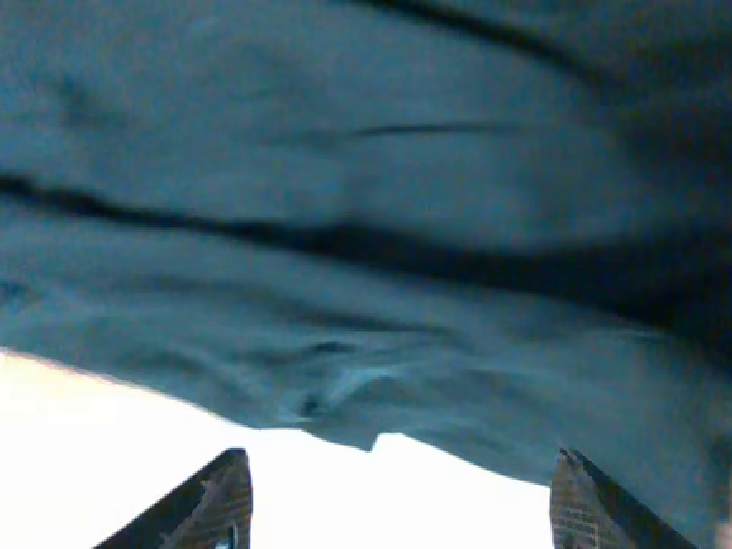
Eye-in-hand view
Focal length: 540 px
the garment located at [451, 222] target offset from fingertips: 1.7 cm to the right, 1.6 cm up, 10.9 cm forward
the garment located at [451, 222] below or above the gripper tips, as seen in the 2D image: above
